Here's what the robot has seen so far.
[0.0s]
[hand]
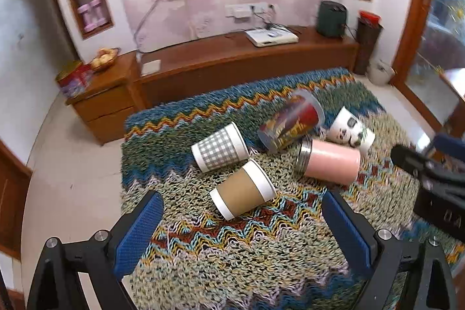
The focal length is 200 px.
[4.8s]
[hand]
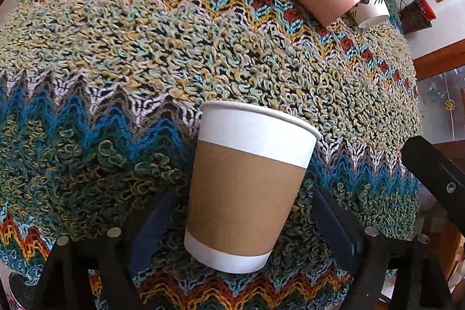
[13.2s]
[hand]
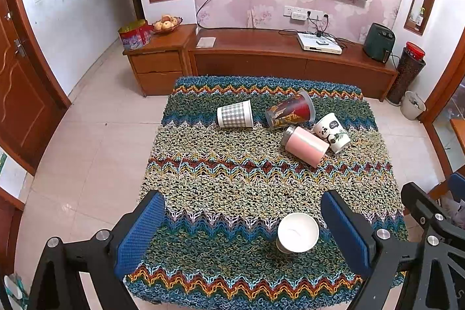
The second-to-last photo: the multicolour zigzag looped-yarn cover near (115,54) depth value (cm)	12.5
